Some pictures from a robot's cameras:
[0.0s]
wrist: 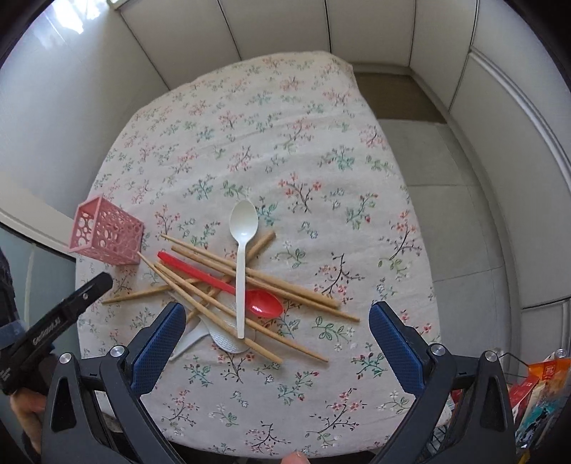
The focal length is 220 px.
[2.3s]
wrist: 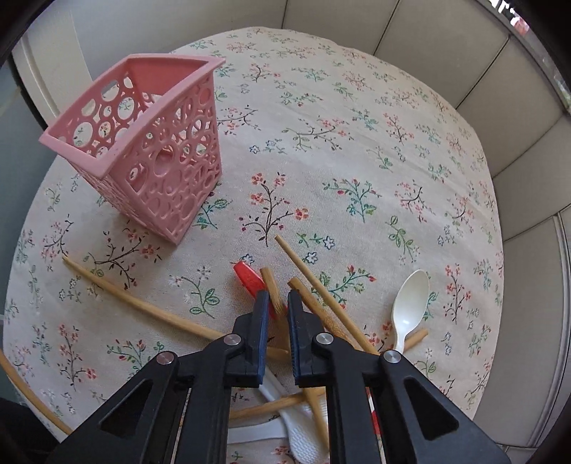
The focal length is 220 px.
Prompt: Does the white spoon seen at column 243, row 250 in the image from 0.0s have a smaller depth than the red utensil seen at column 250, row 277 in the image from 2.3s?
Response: No

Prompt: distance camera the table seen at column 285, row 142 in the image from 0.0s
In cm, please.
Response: About 30.3 centimeters

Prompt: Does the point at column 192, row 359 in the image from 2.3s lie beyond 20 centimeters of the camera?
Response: No

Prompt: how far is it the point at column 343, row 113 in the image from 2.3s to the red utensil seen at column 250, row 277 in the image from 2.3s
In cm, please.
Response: About 21.6 centimeters

